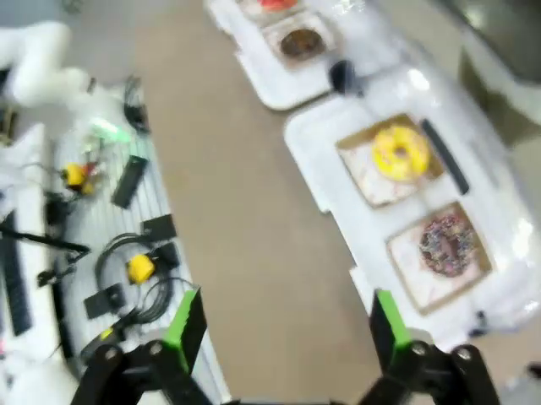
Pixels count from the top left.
Depth to the sprinkled donut @ (447, 243), please. Answer in cm. No need to be exact. Leave out the unit.

40

The spot at (498, 132) to the sprinkled donut @ (447, 243), how far? Answer in cm. No need to be exact. Leave out the unit.

26

Which one is closer to the lens, the yellow donut @ (399, 152) or the spot at (301, 105), in this image?

yellow donut @ (399, 152)

I want the one farther from the camera, the spot at (456, 143) or the spot at (45, 393).

spot at (45, 393)

Give the 3D distance separating the spot at (301, 105) and the yellow donut @ (399, 152). Answer in cm. No need to be exact. Leave out the unit.

21

From the camera's point of view, which is nearer: the spot at (498, 132) or the spot at (166, 229)?

spot at (498, 132)

Less than 30cm from the camera: is that where the spot at (404, 197) is?

No.

